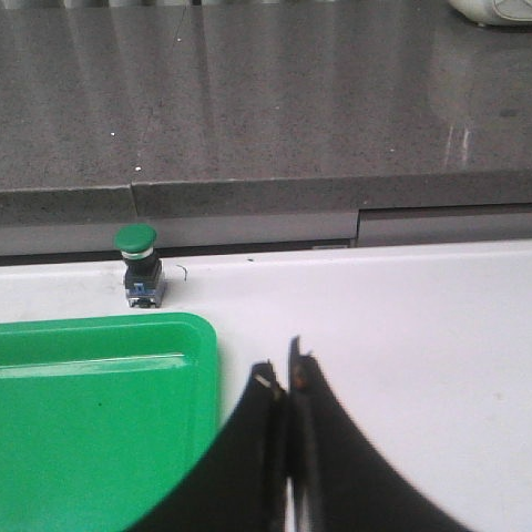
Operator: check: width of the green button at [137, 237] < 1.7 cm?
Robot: no
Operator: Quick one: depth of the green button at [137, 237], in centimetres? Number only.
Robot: 49.3
